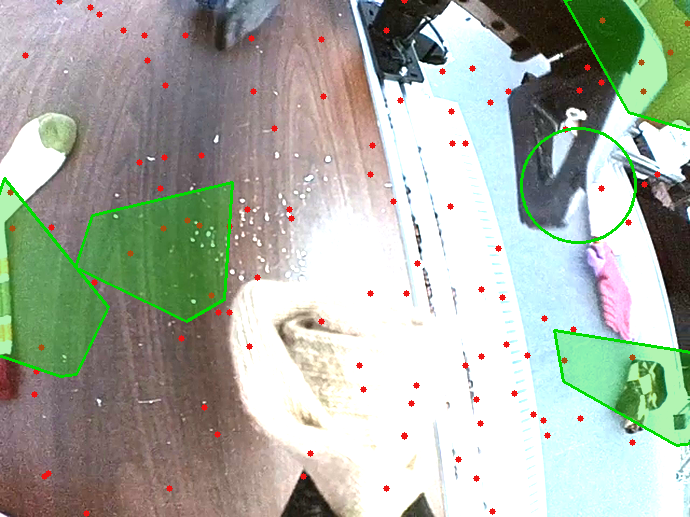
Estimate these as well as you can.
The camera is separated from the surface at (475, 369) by 33.9 centimetres.
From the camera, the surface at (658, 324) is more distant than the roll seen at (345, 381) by 42.8 centimetres.
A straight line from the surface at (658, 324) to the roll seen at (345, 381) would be 69.6 centimetres long.
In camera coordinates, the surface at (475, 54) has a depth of 53.8 centimetres.
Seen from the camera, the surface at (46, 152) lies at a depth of 25.8 centimetres.
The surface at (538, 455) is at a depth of 33.0 centimetres.
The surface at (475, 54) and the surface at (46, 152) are 64.5 centimetres apart.
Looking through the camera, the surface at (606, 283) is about 42.5 centimetres away.
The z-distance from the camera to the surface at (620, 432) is 38.0 centimetres.
